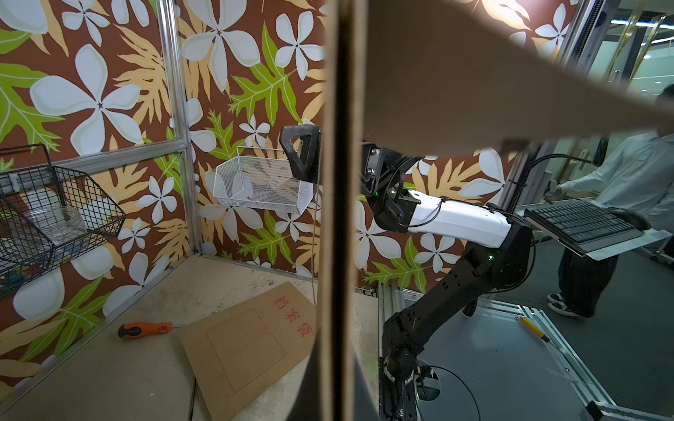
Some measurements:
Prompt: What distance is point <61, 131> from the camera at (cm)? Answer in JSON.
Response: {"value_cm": 48.5}

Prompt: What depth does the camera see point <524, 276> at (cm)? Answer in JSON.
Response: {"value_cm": 42.0}

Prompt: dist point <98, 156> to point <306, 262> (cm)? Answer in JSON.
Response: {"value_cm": 64.4}

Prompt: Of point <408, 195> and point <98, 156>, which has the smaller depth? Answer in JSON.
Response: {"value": "point <408, 195>"}

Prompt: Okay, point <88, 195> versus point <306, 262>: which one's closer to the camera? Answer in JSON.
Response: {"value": "point <88, 195>"}

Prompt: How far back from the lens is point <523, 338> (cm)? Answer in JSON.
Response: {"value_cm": 73.5}

